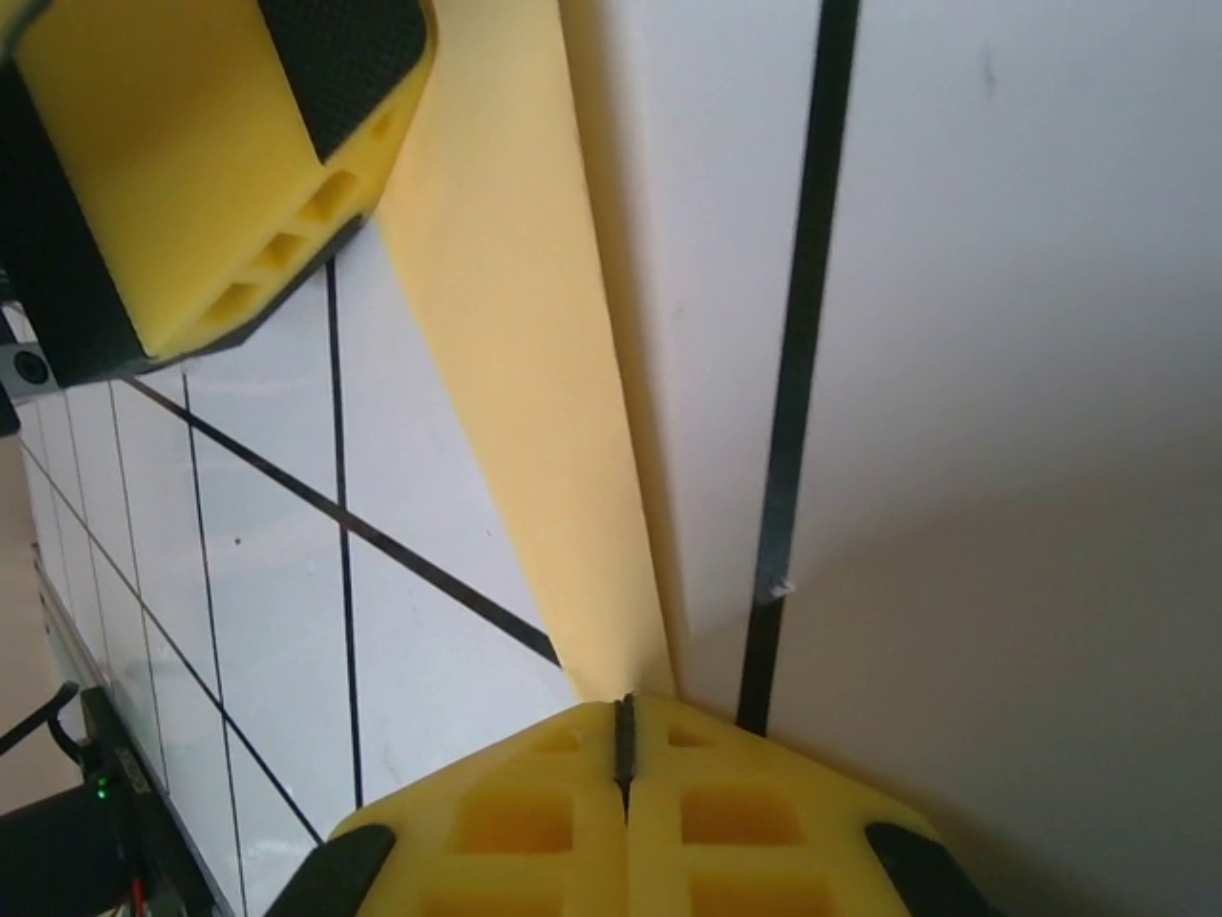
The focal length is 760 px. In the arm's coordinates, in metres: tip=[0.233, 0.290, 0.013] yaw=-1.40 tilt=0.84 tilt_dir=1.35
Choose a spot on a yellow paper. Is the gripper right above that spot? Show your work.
Yellow paper: pixel (485, 224)
Spot straight below the gripper: (652, 731)
Offset right in the image ≈ -0.024 m
Offset up in the image ≈ 0.065 m
Image right, in the arm's axes = (cos(yaw), sin(yaw)) = (cos(-1.40), sin(-1.40)) = (0.170, -0.985)
Image up, in the arm's axes = (-sin(yaw), cos(yaw)) = (0.985, 0.170)
Move = offset right × image right + offset up × image up = -0.024 × (0.170, -0.985) + 0.065 × (0.985, 0.170) = (0.060, 0.035) m
Goal = tip + move = (0.233, 0.290) + (0.060, 0.035) = (0.293, 0.325) m
Length of the move = √(0.060² + 0.035²) = 0.069 m
Lined up (within 0.02 m)? 0.069 ≥ 0.02, so no
